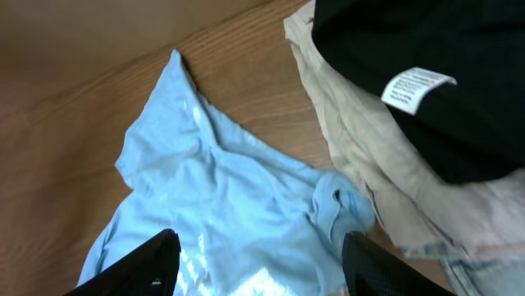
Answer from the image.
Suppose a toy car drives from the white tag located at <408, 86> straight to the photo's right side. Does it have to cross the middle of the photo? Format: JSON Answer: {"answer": "no"}
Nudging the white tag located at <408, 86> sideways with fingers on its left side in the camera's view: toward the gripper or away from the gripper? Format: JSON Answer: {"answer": "away from the gripper"}
